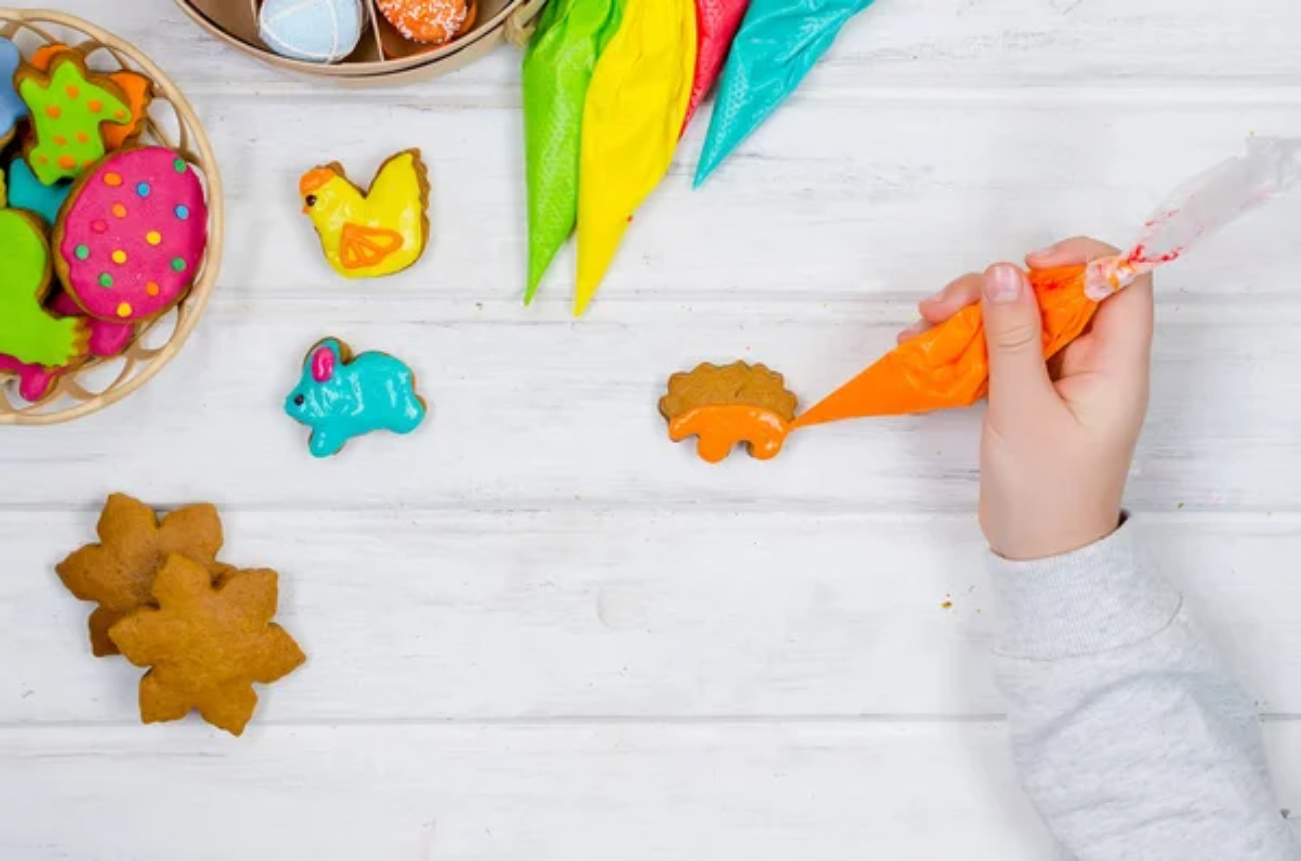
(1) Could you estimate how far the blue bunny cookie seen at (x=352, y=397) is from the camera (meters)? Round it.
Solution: 0.84 meters.
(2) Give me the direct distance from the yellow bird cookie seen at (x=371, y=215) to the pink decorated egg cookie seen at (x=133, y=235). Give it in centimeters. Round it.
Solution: 10 centimeters.
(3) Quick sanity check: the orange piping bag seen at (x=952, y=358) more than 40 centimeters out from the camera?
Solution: Yes.
